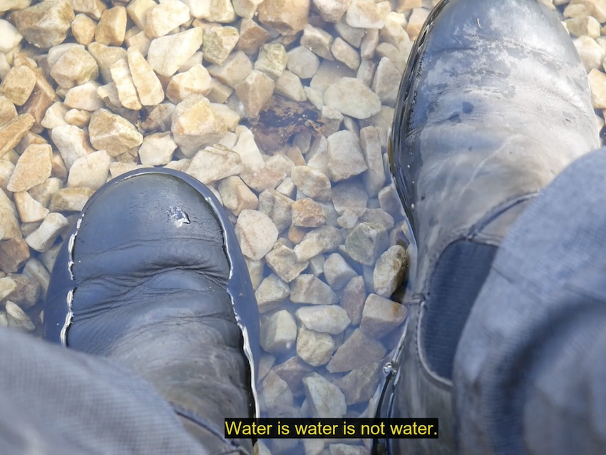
What's the span of the wet stone at 356,352 along its longest direction in millimetres? Roughly is fine.
About 34 mm.
Width of the boot toe at 145,249 please. Answer in millimetres. Roughly is fine.
About 104 mm.
how far away is the boot toe at 145,249 from the camera in this shot
Answer in millimetres. Roughly is fine.
About 484 mm.
